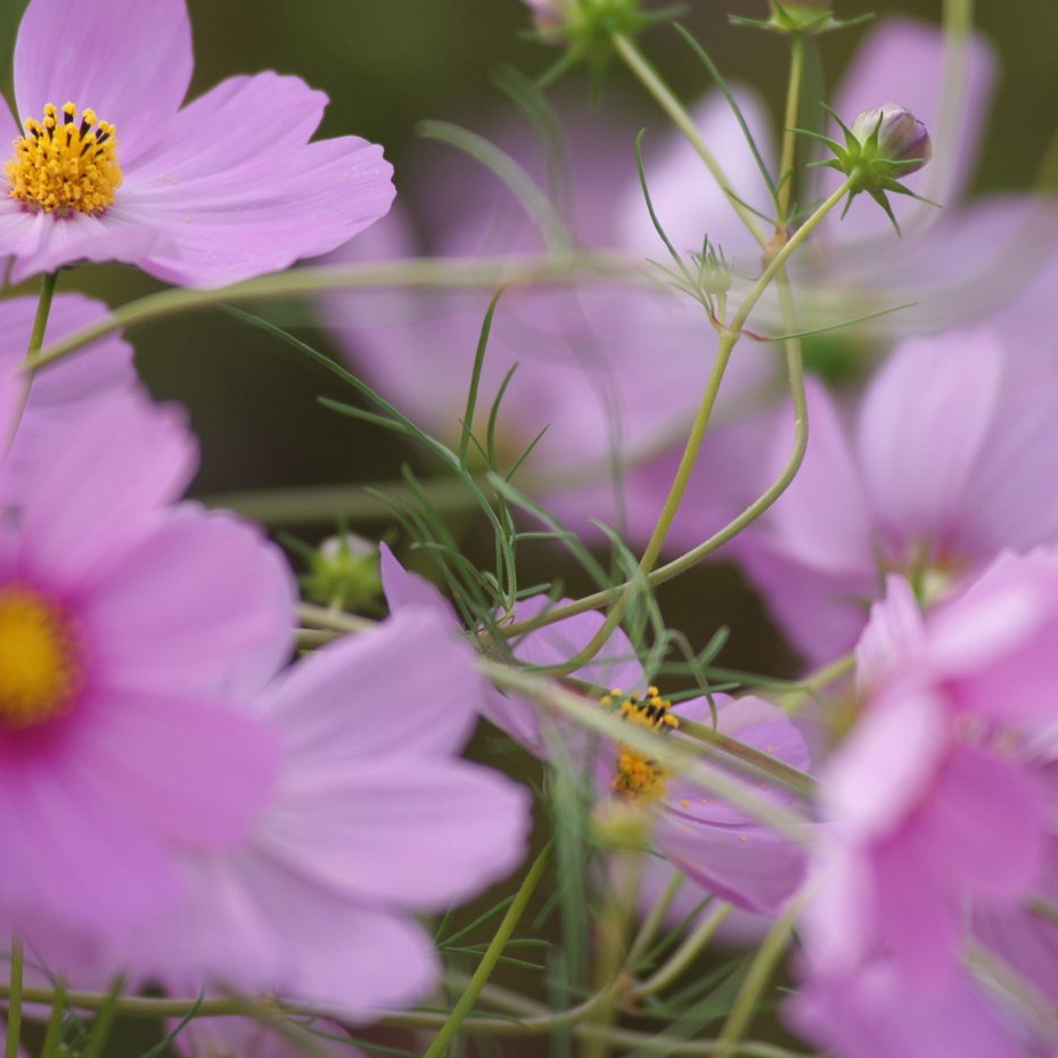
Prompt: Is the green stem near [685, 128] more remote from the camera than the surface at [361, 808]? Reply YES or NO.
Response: YES

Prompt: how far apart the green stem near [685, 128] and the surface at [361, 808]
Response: Approx. 109 millimeters

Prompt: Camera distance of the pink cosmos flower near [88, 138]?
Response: Approx. 329 millimeters

